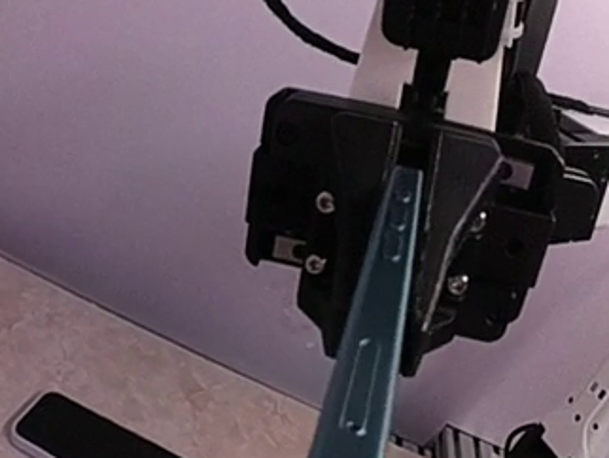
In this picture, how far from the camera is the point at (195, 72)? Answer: Roughly 70.5 centimetres
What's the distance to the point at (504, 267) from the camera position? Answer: Roughly 21.4 centimetres
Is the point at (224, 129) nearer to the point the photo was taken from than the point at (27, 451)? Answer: No
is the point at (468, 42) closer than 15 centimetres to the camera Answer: No
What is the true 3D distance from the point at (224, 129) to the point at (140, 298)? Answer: Roughly 23.3 centimetres
